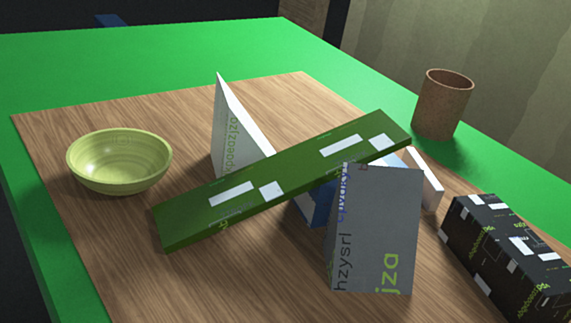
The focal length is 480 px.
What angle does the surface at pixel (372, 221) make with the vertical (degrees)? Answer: 32
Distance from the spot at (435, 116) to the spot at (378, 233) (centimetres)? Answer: 25.3
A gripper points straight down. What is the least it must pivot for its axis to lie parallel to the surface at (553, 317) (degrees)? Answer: 0
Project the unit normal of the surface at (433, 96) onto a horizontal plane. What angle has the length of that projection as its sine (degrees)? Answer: 90
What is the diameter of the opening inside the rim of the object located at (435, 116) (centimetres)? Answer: 5.3
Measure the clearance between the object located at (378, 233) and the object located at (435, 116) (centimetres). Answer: 21.5
